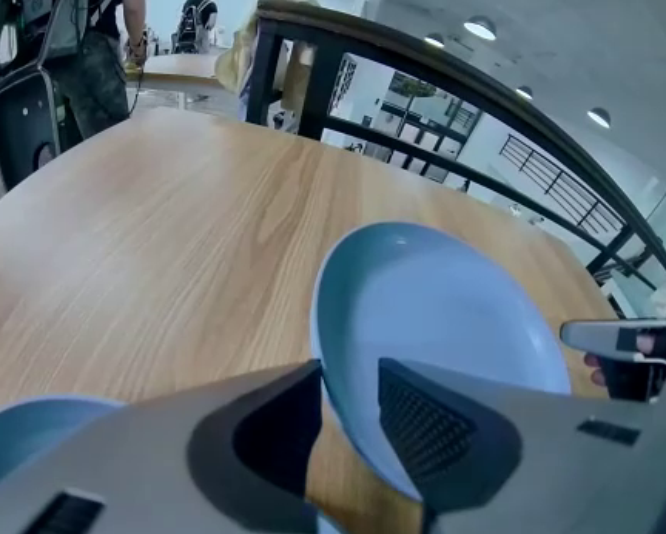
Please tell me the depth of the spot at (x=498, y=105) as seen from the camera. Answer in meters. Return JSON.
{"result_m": 0.392}

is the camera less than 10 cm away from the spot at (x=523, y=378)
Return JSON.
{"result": false}

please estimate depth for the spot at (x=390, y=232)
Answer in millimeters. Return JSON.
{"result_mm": 202}

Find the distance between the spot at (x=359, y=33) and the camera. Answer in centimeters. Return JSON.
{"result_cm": 33.2}

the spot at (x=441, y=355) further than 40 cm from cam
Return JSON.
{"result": false}

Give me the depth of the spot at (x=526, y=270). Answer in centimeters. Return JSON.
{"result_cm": 33.0}

